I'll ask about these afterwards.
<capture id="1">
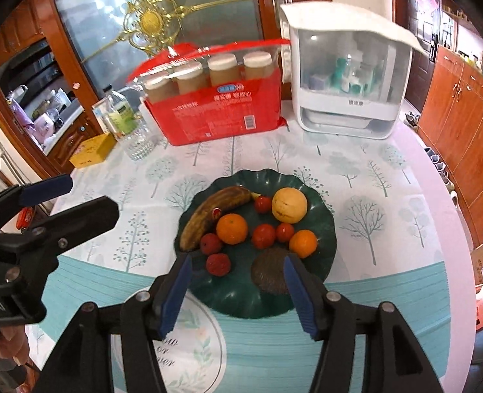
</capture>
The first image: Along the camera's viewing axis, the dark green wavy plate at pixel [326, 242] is 25.6 cm out.
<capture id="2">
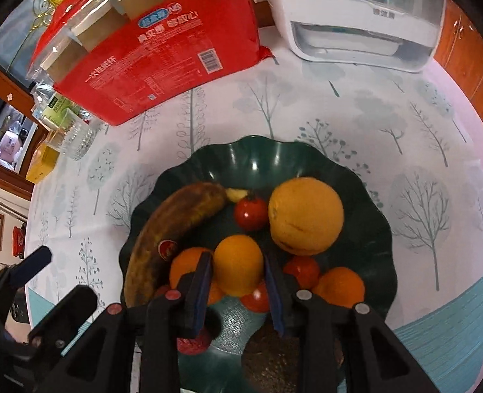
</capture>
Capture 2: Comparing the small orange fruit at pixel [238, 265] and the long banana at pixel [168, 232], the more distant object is the long banana.
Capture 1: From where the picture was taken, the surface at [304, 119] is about 41.2 cm away.
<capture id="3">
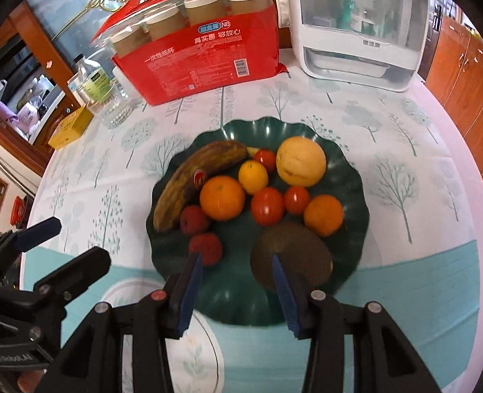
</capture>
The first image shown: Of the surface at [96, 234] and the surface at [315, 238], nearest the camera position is the surface at [96, 234].
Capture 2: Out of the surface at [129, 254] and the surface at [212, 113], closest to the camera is the surface at [129, 254].
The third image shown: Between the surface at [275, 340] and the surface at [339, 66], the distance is 43.2 cm.
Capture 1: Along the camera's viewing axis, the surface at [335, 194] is 32.3 cm out.
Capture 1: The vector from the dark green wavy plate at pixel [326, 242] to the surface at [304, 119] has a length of 28.6 cm.
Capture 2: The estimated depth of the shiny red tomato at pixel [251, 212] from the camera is 14.6 cm.
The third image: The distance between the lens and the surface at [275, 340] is 15.6 cm.
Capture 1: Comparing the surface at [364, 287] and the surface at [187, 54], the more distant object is the surface at [187, 54].
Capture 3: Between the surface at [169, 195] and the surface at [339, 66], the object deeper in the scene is the surface at [339, 66].
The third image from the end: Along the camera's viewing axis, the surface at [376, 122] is 35.8 cm out.
